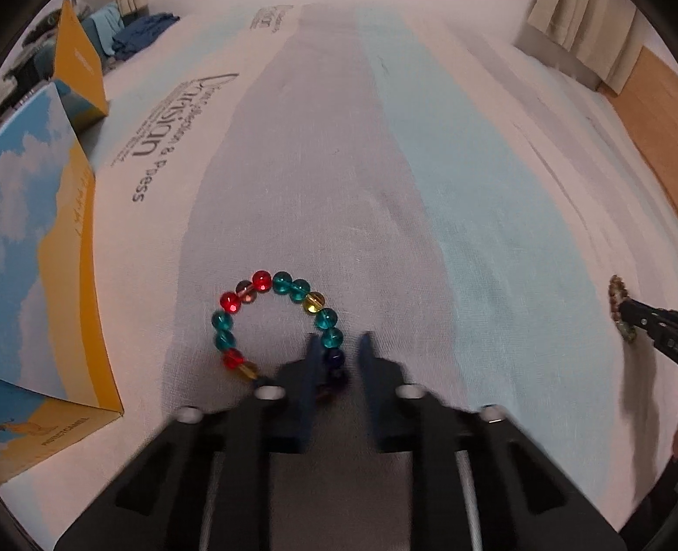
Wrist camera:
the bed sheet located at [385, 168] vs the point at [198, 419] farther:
bed sheet located at [385, 168]
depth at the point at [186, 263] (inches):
5.0
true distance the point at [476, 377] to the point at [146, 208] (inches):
8.8
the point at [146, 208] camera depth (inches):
5.7
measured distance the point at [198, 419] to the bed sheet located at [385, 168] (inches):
7.1
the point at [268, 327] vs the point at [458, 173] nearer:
point at [268, 327]
